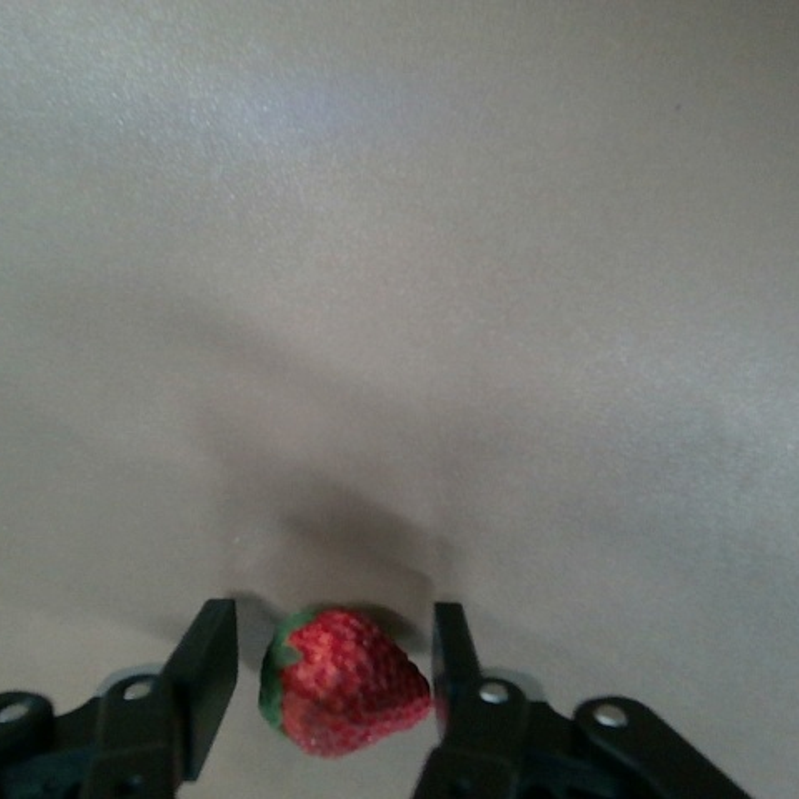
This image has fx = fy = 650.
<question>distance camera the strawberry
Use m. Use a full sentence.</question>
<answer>The distance from the camera to the strawberry is 0.141 m.</answer>
